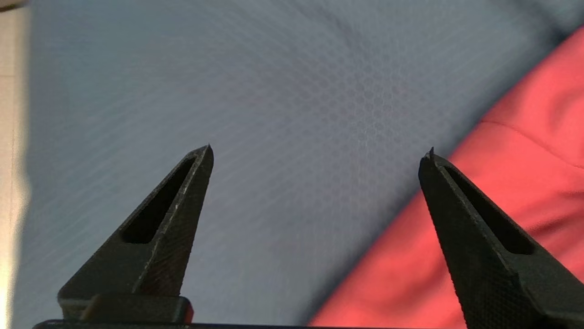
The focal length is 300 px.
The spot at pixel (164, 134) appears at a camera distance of 8.4 inches.
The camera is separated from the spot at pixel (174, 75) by 8.2 inches.
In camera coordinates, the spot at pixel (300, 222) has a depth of 8.8 inches.
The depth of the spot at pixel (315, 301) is 9.0 inches.
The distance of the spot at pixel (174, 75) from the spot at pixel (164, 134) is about 1.7 inches.
